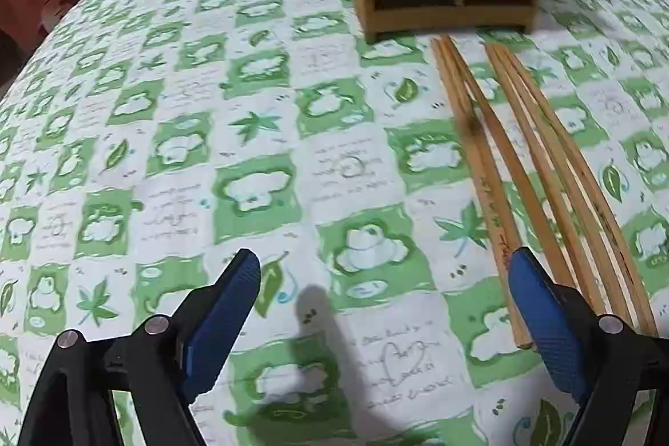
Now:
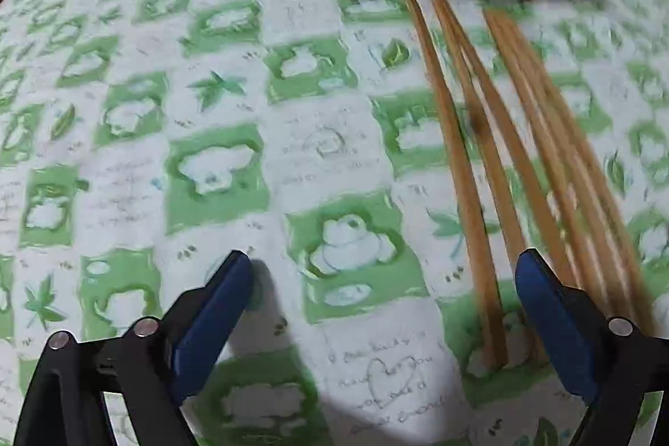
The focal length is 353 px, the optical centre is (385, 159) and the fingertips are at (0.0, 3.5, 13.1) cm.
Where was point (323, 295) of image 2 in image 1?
[346, 290]
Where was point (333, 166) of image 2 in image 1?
[355, 186]
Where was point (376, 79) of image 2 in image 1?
[390, 113]
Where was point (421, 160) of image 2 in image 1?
[429, 178]
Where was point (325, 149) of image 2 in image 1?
[348, 173]
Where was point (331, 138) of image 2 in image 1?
[353, 163]
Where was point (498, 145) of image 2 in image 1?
[497, 162]
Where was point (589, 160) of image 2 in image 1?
[584, 171]
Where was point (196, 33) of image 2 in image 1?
[234, 79]
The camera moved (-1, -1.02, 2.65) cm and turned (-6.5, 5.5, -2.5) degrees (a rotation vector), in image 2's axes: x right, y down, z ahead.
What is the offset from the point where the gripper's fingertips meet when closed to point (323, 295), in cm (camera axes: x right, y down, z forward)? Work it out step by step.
In image 1: (346, 290)
Lens distortion: small
Corrected for the turn = (346, 290) rotated by (6.5, -5.5, 2.5) degrees = (308, 245)
Shift in y = 245 - 295 = -50 px
Pixels from centre = 245 - 159 = 86 px
Depth = (focal length * move down - pixels from centre * move ahead) / shift = (353 * (-1.02) - 86 * 2.65) / (-50) = (-360.06 - 227.9) / (-50) = -587.96 / (-50) = 11.8 cm
Right of the camera ≈ -2.2 cm
Down from the camera ≈ 4.9 cm
From the fingertips = (right, down, depth) - fingertips = (-2.2, 4.9, 11.8) - (0.0, 3.5, 13.1) = (-2.2, 1.4, -1.3) cm
Between the fingers? maybe
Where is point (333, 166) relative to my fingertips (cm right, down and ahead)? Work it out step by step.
In image 1: (355, 186)
Lens distortion: small
Corrected for the turn = (355, 186) rotated by (6.5, -5.5, 2.5) degrees = (320, 144)
Shift in y = 144 - 166 = -22 px
Pixels from centre = 144 - 159 = -15 px
Depth = (focal length * move down - pixels from centre * move ahead) / shift = (353 * (-1.02) - (-15) * 2.65) / (-22) = (-360.06 - (-39.75)) / (-22) = -320.31 / (-22) = 14.6 cm
Right of the camera = (x - centre x) * depth / focal length = (333 - 385) * 14.6 / 353 = -2.2 cm
Down from the camera = (y - centre y) * depth / focal length = (166 - 159) * 14.6 / 353 = 0.3 cm
From the fingertips = (right, down, depth) - fingertips = (-2.2, 0.3, 14.6) - (0.0, 3.5, 13.1) = (-2.2, -3.2, 1.5) cm
Between the fingers? no
